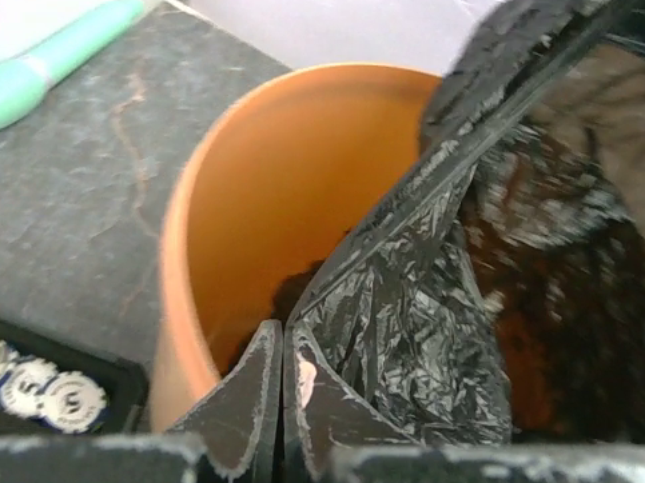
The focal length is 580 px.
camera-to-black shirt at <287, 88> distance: not found
